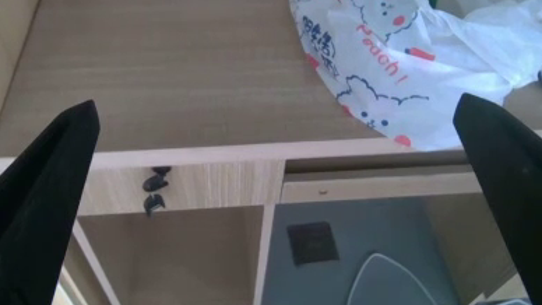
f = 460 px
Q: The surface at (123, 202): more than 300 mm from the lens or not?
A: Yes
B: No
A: A
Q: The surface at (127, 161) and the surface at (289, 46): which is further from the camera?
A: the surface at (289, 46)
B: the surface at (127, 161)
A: A
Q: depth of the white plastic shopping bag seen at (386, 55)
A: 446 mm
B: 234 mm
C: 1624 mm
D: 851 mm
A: A
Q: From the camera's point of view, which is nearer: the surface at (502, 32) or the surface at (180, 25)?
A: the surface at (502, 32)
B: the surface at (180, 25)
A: A
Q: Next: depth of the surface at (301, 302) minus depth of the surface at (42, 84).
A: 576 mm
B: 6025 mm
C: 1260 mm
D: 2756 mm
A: A
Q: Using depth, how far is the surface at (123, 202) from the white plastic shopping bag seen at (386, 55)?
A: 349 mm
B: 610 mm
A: A
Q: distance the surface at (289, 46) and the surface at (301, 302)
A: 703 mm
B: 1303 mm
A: A
